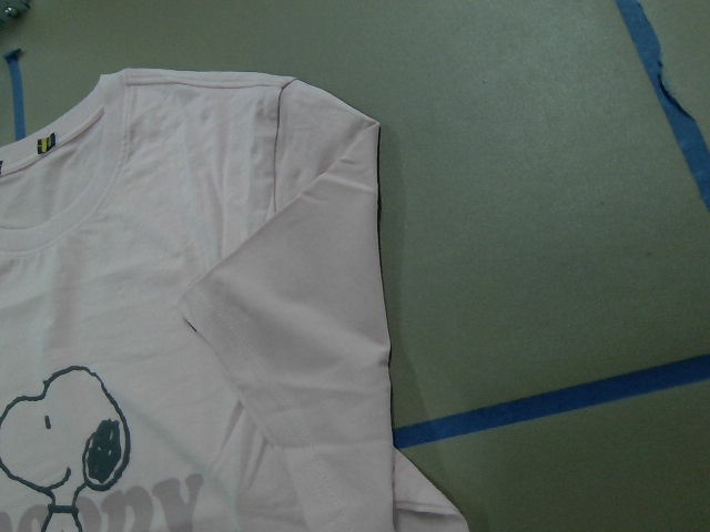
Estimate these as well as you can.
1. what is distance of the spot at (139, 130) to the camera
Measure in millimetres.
It's roughly 342 mm from the lens.
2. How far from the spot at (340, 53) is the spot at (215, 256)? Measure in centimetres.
I get 14.0 cm.
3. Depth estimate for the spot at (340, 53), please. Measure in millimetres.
The spot at (340, 53) sits about 300 mm away.
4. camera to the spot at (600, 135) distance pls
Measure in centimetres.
24.3 cm, roughly.
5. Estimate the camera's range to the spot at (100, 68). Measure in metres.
Roughly 0.366 m.
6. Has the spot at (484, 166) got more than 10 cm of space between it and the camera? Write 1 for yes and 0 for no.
1
